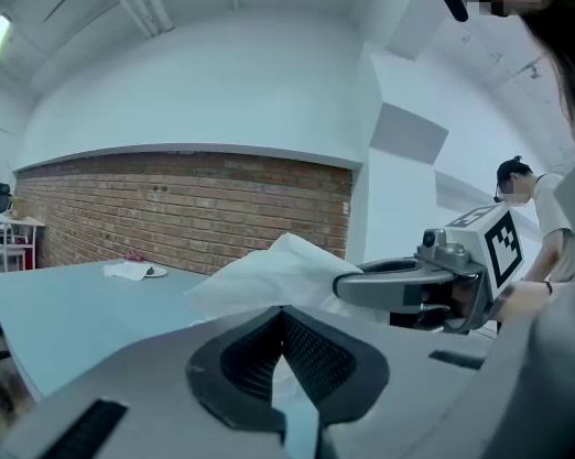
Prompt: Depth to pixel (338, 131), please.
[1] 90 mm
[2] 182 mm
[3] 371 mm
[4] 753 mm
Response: 4

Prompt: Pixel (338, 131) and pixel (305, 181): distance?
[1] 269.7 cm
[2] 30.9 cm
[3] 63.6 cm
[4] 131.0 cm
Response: 2

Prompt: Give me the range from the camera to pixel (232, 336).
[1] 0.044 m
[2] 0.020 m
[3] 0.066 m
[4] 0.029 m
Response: 3

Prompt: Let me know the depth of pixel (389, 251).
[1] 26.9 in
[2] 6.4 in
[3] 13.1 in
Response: 1

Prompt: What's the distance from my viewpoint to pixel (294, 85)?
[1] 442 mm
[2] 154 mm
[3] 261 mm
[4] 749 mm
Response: 4

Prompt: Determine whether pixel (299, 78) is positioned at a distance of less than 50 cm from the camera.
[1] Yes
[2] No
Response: 2

